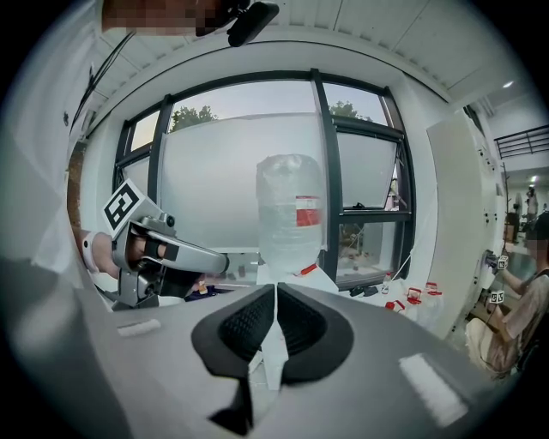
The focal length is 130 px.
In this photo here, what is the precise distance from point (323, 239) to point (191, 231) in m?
1.158

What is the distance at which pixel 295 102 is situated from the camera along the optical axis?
96.8cm

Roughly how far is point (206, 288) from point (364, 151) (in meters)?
1.906

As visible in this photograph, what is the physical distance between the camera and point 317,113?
95.2 cm

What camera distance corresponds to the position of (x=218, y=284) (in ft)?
3.592

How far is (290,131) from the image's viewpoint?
0.984 meters

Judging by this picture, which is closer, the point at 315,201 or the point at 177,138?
the point at 315,201

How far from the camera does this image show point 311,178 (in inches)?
16.59

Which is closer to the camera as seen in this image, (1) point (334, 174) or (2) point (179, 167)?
(1) point (334, 174)

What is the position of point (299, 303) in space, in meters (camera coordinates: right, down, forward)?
(0.017, 0.058, 0.080)

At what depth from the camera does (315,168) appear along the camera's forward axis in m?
0.435

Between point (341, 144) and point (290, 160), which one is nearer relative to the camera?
point (290, 160)

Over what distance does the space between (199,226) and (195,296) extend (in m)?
0.587

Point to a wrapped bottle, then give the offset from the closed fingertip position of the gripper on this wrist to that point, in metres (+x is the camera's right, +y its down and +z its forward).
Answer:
(292, 201), offset (0.062, -0.111, 0.303)

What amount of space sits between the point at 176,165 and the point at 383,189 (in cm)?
216.9

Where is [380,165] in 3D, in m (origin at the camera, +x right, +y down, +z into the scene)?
(1.084, -0.558, 1.066)

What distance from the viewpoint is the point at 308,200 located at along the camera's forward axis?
419 mm

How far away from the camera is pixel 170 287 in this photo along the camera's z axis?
14.3 cm
